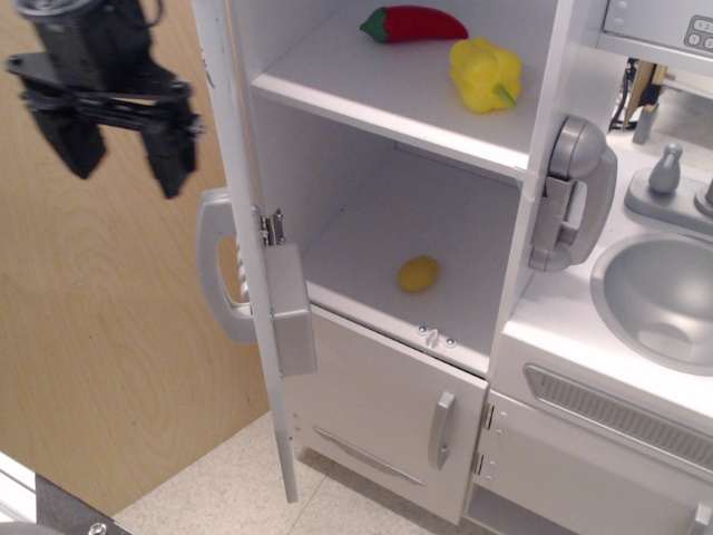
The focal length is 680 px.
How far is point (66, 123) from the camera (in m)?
0.358
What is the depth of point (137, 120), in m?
0.341
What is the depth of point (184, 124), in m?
0.333
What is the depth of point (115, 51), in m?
0.320
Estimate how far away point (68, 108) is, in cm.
35.1
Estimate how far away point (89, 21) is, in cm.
29.9
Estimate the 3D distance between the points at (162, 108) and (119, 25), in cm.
4.2
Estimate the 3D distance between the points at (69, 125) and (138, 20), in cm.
7.1
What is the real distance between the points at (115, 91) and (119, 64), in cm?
1.5
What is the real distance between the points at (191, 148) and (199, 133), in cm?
2.7
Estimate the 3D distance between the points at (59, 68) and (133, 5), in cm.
4.6
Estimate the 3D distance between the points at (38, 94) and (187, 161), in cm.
8.1
